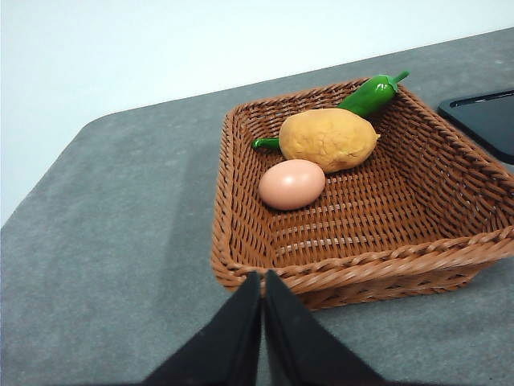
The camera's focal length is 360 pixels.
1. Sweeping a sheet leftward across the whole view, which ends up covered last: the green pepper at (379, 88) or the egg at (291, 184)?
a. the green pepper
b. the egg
b.
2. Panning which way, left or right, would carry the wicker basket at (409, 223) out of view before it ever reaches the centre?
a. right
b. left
b.
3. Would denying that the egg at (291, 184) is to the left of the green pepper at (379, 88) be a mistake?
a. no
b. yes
b.
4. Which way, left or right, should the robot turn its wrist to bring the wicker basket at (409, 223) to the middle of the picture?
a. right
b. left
a.
